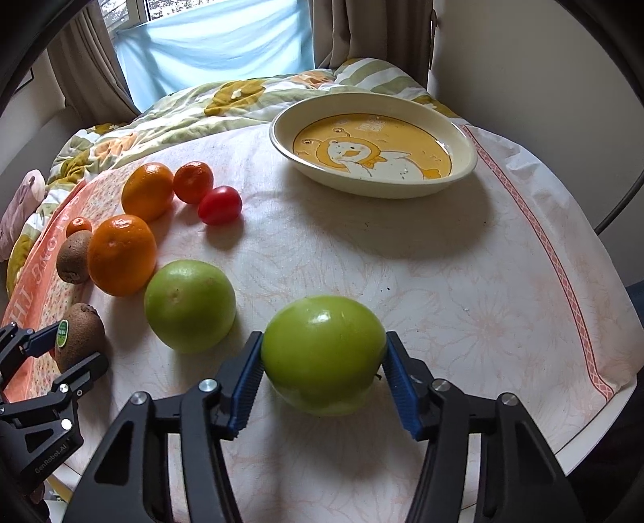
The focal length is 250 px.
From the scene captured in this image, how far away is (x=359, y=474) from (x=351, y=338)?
0.08 m

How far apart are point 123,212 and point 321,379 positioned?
0.914 feet

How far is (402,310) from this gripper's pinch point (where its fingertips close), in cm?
5.0

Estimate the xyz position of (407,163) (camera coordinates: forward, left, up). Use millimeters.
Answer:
(204, -79, 104)

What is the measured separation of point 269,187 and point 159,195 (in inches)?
3.93

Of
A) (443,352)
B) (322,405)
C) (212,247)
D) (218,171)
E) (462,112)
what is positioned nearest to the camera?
(322,405)

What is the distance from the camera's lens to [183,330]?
0.327 feet

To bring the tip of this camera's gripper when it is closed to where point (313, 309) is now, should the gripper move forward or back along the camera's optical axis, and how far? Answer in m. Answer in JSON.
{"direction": "back", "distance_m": 0.033}

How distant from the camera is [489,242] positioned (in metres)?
0.16

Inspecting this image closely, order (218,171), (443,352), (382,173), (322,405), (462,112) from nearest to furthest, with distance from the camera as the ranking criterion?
(322,405) < (443,352) < (382,173) < (218,171) < (462,112)

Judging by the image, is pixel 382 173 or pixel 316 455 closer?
pixel 316 455

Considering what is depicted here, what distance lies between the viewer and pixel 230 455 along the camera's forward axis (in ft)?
0.32

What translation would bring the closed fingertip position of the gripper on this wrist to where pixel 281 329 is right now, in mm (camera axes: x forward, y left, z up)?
(-35, 17, 15)

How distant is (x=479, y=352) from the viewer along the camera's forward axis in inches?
4.84

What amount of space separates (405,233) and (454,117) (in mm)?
684

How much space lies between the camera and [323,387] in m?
0.08

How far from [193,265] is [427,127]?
278 mm

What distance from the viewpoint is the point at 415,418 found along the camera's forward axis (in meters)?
0.06

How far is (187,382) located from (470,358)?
168 millimetres

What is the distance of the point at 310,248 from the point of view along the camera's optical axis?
6.48 inches

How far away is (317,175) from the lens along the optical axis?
167 millimetres

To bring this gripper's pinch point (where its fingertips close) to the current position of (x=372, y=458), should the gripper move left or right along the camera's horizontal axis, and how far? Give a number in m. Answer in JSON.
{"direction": "right", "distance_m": 0.024}

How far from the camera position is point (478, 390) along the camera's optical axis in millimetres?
111

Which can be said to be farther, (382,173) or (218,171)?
(218,171)

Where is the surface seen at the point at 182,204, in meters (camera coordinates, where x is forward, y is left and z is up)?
(0.196, 0.131, 0.065)

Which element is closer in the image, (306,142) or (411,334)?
(411,334)

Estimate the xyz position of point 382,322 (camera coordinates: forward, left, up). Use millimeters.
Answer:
(137, -34, -27)
